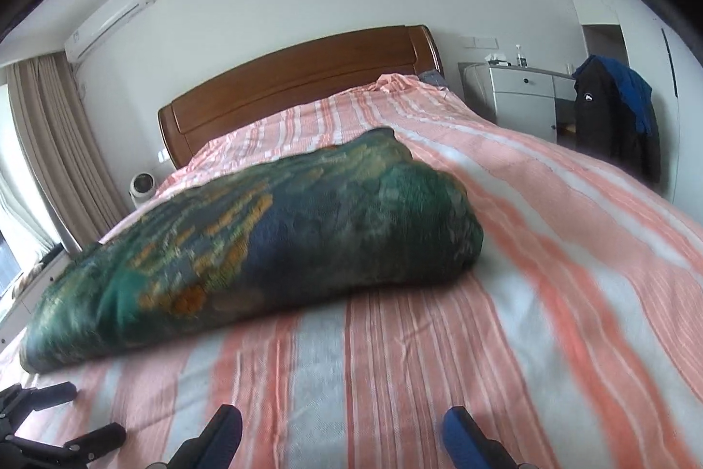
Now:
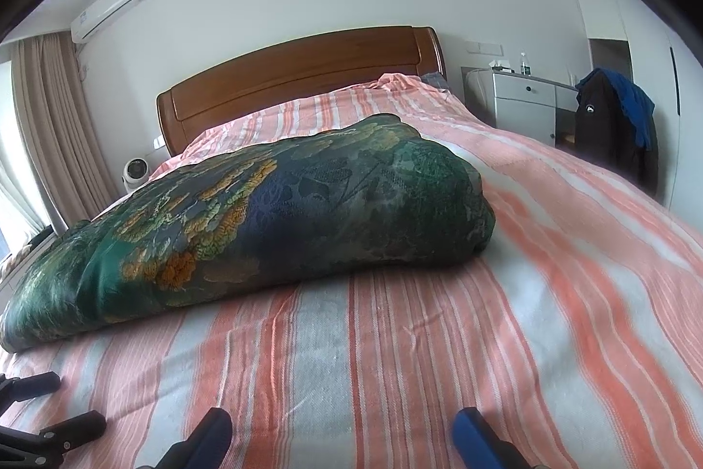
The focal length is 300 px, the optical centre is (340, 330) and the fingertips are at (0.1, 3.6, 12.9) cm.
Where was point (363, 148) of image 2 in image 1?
[352, 178]
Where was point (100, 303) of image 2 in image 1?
[120, 330]
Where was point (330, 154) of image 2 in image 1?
[322, 186]
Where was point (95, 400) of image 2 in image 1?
[115, 413]
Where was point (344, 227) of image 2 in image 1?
[337, 258]
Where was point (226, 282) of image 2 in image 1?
[234, 310]
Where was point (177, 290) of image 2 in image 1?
[190, 318]
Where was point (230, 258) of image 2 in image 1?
[236, 290]
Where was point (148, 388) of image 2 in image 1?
[165, 404]
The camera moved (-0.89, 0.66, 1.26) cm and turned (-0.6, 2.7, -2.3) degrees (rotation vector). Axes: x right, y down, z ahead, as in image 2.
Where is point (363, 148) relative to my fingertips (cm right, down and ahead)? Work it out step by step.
Match in image 1: (352, 178)
Lens distortion: too large to triangulate
Depth ≈ 13.5 cm
Right of the camera ≈ 1.2 cm
Down from the camera ≈ -9.5 cm
From the fingertips = (right, down, depth) − fingertips = (1.2, -9.5, 13.5) − (0.1, 3.6, 12.9) = (1.1, -13.1, 0.6) cm
If I closed now, would that point be between the fingertips? no
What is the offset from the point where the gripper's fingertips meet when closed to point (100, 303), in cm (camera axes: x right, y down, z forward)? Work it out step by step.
Match in image 1: (120, 330)
Lens distortion: too large to triangulate
Depth ≈ 15.8 cm
Right of the camera ≈ -16.8 cm
Down from the camera ≈ -1.9 cm
From the fingertips = (right, down, depth) − fingertips = (-16.8, -1.9, 15.8) − (0.1, 3.6, 12.9) = (-16.9, -5.5, 2.9) cm
If I closed now, would that point be between the fingertips? no
